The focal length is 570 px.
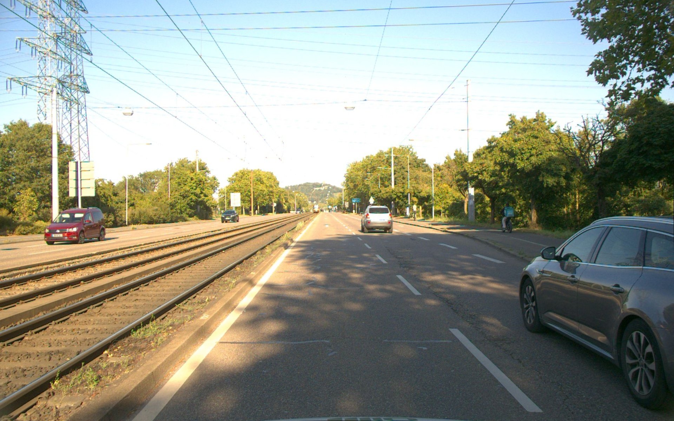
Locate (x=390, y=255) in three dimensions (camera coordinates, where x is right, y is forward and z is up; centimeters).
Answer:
(161, 1921, -156)

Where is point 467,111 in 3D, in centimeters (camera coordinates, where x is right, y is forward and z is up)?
(1045, 4727, 758)

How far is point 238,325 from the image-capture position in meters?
7.84

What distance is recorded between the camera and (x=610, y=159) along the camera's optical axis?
19.9 m

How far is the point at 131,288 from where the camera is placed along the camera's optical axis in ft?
38.3

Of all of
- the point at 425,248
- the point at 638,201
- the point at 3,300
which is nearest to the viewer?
the point at 3,300

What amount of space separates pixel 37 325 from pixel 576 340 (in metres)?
7.65

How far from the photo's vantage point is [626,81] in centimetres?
1119

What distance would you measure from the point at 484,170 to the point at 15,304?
1348 inches

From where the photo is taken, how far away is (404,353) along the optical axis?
625 centimetres

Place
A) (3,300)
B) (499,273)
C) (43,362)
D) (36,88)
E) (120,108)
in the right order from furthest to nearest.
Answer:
(36,88)
(120,108)
(499,273)
(3,300)
(43,362)

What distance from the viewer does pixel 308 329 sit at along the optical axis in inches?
297

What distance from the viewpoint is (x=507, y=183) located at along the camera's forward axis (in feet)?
127

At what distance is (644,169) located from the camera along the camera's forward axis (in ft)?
60.9

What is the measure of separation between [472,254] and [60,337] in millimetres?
14039

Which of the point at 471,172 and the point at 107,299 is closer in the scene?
the point at 107,299

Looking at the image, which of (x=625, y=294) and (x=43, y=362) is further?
(x=43, y=362)

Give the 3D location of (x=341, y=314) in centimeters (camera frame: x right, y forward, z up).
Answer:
(-1, 853, -154)

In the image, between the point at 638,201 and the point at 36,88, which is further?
the point at 36,88

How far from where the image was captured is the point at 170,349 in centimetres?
592

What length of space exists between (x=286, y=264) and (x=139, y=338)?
8.85 meters

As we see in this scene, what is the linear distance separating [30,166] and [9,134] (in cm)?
943

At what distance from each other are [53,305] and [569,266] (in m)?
8.26
